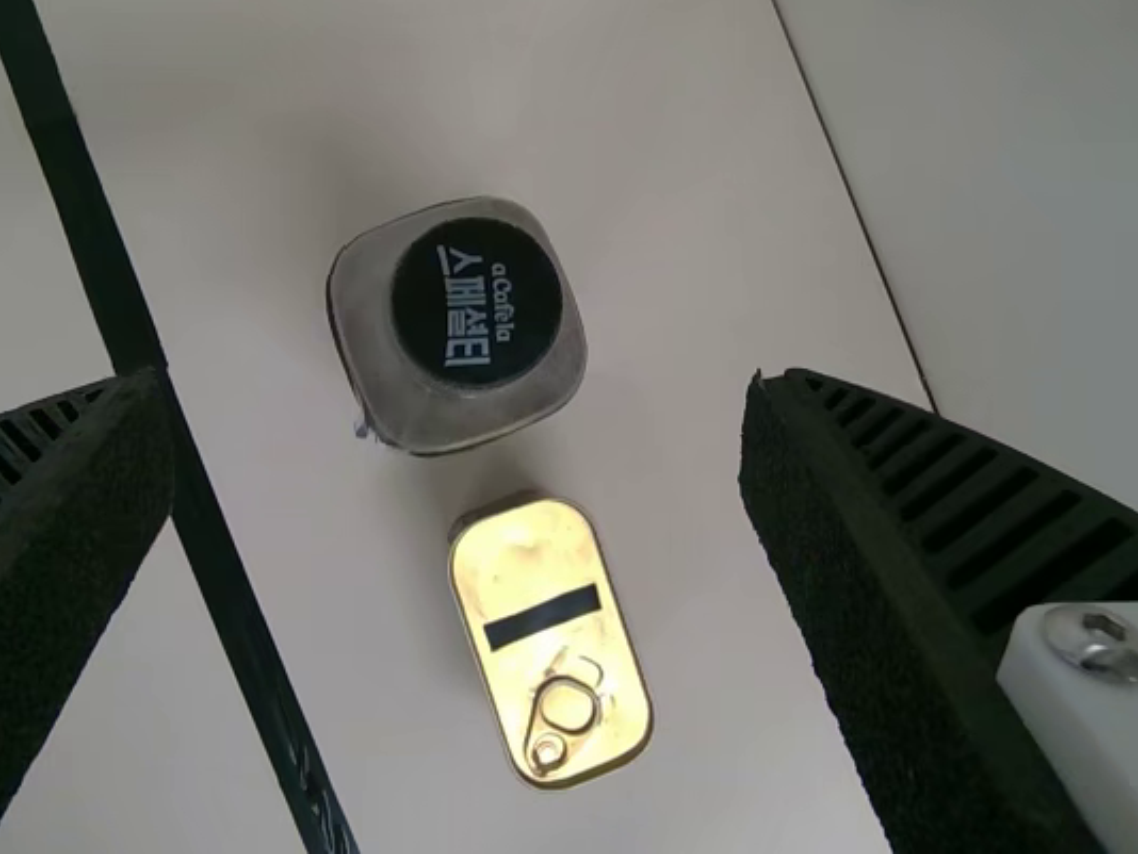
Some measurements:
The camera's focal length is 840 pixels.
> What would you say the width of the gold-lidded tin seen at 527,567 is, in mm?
Just about 54 mm.
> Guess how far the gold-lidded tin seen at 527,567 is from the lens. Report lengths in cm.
I'd estimate 30.1 cm.
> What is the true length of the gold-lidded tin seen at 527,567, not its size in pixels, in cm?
10.2 cm end to end.
